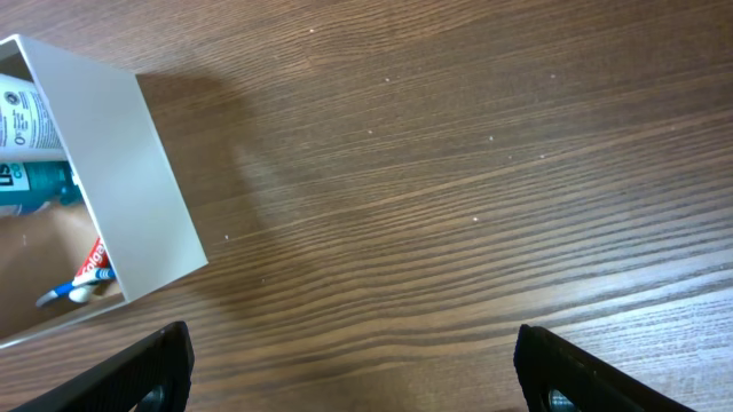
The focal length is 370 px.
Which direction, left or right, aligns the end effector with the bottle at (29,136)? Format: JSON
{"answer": "left"}

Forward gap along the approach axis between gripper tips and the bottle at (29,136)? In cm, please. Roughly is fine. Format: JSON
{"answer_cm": 16}

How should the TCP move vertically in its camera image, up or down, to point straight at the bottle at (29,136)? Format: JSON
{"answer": "up"}

